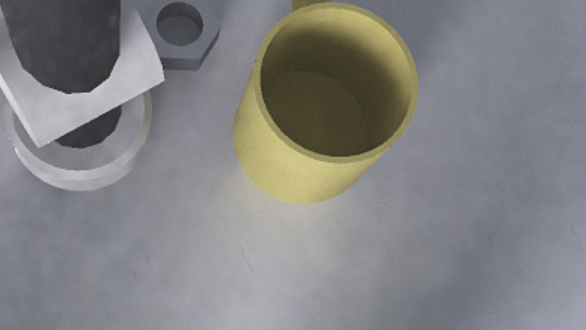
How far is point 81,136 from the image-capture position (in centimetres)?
50.2

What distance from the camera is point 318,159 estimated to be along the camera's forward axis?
0.475 meters

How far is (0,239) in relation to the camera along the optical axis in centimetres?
54.4

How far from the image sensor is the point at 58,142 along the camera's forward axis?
1.709 ft

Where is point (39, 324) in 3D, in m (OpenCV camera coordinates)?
(-0.129, 0.081, 0.537)

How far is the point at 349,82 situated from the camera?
1.890 feet

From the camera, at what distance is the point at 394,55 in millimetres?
505

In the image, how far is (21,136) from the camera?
0.522m

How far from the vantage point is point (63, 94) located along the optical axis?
1.413 ft

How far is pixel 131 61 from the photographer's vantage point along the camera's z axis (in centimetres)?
43.9
